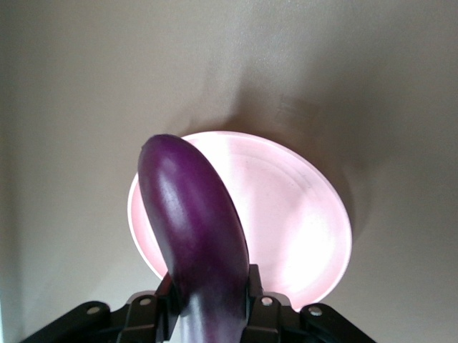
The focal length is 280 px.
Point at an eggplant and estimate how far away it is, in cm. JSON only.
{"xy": [193, 217], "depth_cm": 10.7}
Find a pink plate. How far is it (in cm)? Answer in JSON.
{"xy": [291, 211], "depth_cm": 23.9}
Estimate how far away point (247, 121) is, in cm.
22.0
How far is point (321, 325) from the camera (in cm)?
9.9
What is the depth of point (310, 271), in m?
0.261
